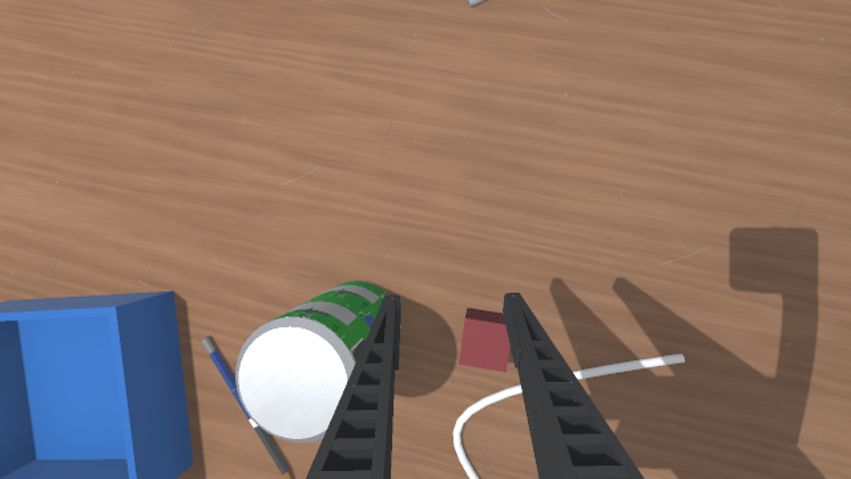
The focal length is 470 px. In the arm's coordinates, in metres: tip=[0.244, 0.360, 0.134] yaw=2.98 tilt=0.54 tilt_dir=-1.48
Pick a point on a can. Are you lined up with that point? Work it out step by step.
Can: pixel (306, 361)
Spot straight below the gripper: (473, 249)
Gap right in the image ~ -0.079 m
Gap up in the image ~ -0.044 m
Image right, in the arm's axes = (cos(yaw), sin(yaw)) = (cos(2.98), sin(2.98)) = (-0.987, 0.161)
Image up, in the arm's axes = (-sin(yaw), cos(yaw)) = (-0.161, -0.987)
Move = gap right * image right + gap up * image up = -0.079 * (-0.987, 0.161) + (-0.044) * (-0.161, -0.987) = (0.085, 0.031) m
Target = tip + move = (0.244, 0.360) + (0.085, 0.031) = (0.329, 0.391) m
Length of the move = sqrt(0.085**2 + 0.031**2) = 0.090 m
Lined up (within 0.02 m)? 0.090 >= 0.02, so no
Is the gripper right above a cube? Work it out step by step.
Cube: pixel (484, 341)
Spot straight below the gripper: (473, 249)
Gap right in the image ~ 0.009 m
Gap up in the image ~ -0.058 m
Image right, in the arm's axes = (cos(yaw), sin(yaw)) = (cos(2.98), sin(2.98)) = (-0.987, 0.161)
Image up, in the arm's axes = (-sin(yaw), cos(yaw)) = (-0.161, -0.987)
Move = gap right * image right + gap up * image up = 0.009 * (-0.987, 0.161) + (-0.058) * (-0.161, -0.987) = (0.000, 0.059) m
Target = tip + move = (0.244, 0.360) + (0.000, 0.059) = (0.244, 0.419) m
Length of the move = sqrt(0.000**2 + 0.059**2) = 0.059 m
Lined up (within 0.02 m)? 0.059 >= 0.02, so no
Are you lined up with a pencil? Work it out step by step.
Pencil: pixel (232, 386)
Spot straight below the gripper: (473, 249)
Gap right in the image ~ -0.188 m
Gap up in the image ~ -0.107 m
Image right, in the arm's axes = (cos(yaw), sin(yaw)) = (cos(2.98), sin(2.98)) = (-0.987, 0.161)
Image up, in the arm's axes = (-sin(yaw), cos(yaw)) = (-0.161, -0.987)
Move = gap right * image right + gap up * image up = -0.188 * (-0.987, 0.161) + (-0.107) * (-0.161, -0.987) = (0.203, 0.075) m
Target = tip + move = (0.244, 0.360) + (0.203, 0.075) = (0.447, 0.435) m
Length of the move = sqrt(0.203**2 + 0.075**2) = 0.216 m
Lined up (within 0.02 m)? 0.216 >= 0.02, so no
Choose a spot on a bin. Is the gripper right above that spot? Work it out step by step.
Bin: pixel (80, 389)
Spot straight below the gripper: (473, 249)
Gap right in the image ~ -0.327 m
Gap up in the image ~ -0.116 m
Image right, in the arm's axes = (cos(yaw), sin(yaw)) = (cos(2.98), sin(2.98)) = (-0.987, 0.161)
Image up, in the arm's axes = (-sin(yaw), cos(yaw)) = (-0.161, -0.987)
Move = gap right * image right + gap up * image up = -0.327 * (-0.987, 0.161) + (-0.116) * (-0.161, -0.987) = (0.341, 0.062) m
Target = tip + move = (0.244, 0.360) + (0.341, 0.062) = (0.585, 0.422) m
Length of the move = sqrt(0.341**2 + 0.062**2) = 0.347 m
Lined up (within 0.02 m)? 0.347 >= 0.02, so no
